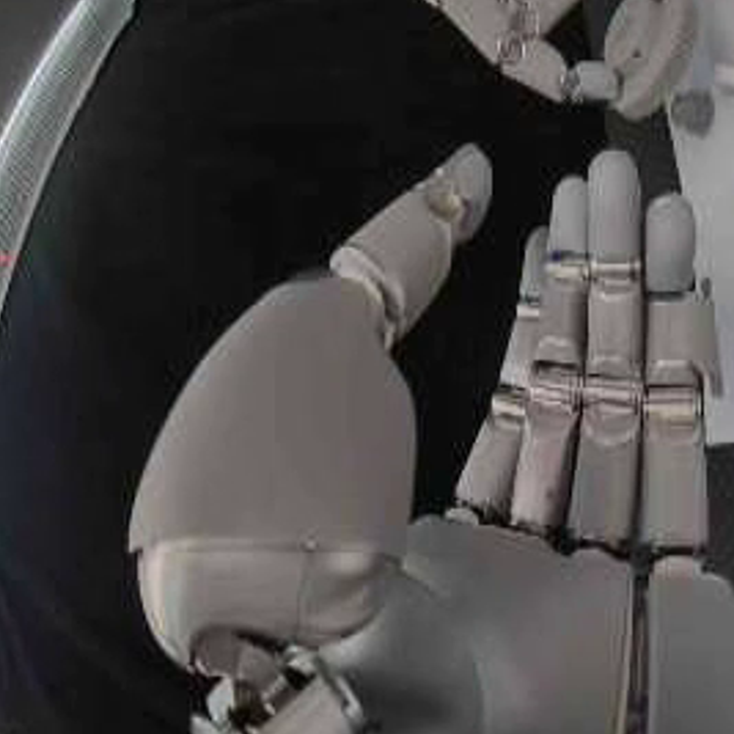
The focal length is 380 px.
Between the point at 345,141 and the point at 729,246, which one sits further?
the point at 345,141

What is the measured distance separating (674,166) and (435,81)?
0.71 metres

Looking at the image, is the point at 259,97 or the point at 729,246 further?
the point at 259,97

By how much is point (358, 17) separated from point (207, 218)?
0.59 metres

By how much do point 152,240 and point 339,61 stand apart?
60.2cm

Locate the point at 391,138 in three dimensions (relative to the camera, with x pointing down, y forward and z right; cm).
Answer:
(-39.6, 74.8, 4.5)

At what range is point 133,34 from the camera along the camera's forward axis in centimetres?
113.0

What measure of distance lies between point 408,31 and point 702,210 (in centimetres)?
89.8

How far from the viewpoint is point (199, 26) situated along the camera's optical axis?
1.02 metres

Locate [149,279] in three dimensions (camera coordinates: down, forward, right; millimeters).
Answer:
(-155, 837, -538)

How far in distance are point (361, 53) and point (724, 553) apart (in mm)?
1022

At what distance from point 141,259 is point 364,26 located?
0.76 metres

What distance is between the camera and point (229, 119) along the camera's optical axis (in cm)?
88.3

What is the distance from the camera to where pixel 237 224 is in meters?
0.80

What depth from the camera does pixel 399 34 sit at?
0.80m

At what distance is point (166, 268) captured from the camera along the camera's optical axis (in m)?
0.83

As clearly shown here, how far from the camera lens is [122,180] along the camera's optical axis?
94.9 cm

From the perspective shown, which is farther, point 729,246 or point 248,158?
point 248,158

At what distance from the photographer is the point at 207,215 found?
2.728 ft

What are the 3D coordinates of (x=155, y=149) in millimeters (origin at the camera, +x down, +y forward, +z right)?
(-479, 939, -642)

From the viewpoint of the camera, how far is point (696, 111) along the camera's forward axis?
5.14 inches
